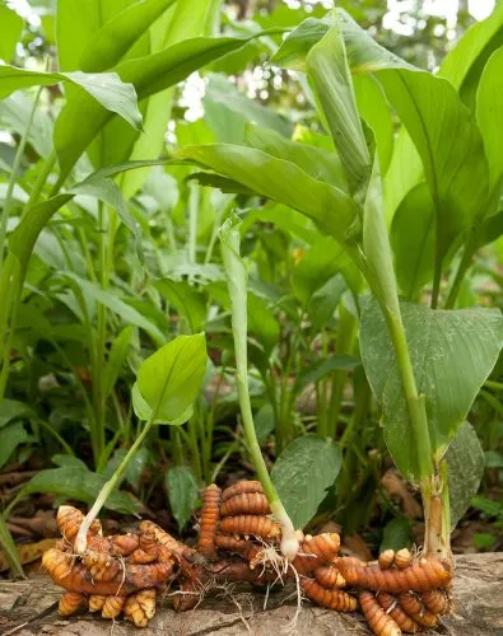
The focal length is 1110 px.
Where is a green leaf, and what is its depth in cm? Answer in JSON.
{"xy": [144, 83], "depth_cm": 90.5}
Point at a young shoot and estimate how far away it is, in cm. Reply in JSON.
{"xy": [241, 378], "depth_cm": 81.0}
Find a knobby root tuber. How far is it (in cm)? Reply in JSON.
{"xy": [209, 520], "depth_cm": 83.6}
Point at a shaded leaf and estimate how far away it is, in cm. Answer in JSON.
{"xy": [464, 470], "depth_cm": 92.5}
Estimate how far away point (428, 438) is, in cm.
80.4
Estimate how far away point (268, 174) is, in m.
0.81
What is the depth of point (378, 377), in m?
0.83
